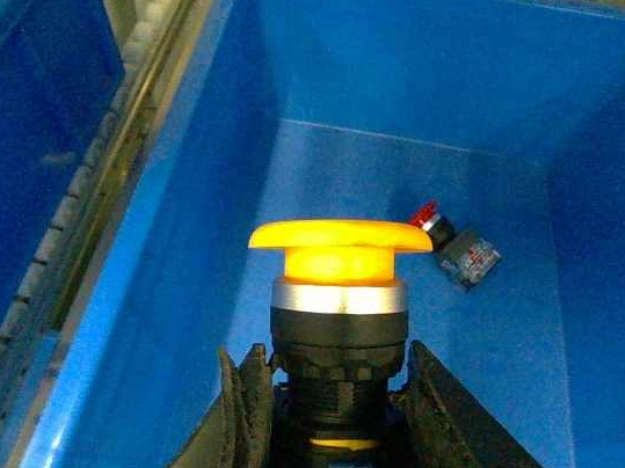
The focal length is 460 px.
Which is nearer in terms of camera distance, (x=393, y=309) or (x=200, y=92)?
(x=393, y=309)

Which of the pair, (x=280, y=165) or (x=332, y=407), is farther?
(x=280, y=165)

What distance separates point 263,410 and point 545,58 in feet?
1.335

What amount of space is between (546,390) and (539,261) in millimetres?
119

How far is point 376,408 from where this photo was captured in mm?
83

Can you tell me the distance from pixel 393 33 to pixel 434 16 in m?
0.034

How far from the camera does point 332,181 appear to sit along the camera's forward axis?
0.455 metres

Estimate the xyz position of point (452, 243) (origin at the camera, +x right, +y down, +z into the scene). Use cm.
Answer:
(12.1, 0.9, 40.0)

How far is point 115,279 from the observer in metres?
0.213

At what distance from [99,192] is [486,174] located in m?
0.389

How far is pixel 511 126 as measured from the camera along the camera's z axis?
0.448 m

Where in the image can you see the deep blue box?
(223, 180)

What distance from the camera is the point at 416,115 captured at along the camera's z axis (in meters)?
0.458

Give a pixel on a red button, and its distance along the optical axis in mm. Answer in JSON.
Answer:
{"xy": [429, 217], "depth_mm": 407}

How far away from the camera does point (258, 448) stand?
0.237 ft

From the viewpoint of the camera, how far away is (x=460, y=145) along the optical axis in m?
0.479

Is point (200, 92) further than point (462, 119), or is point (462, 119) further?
point (462, 119)

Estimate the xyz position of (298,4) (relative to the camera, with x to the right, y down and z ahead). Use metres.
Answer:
(-0.011, -0.187, 0.382)

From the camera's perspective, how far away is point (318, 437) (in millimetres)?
79
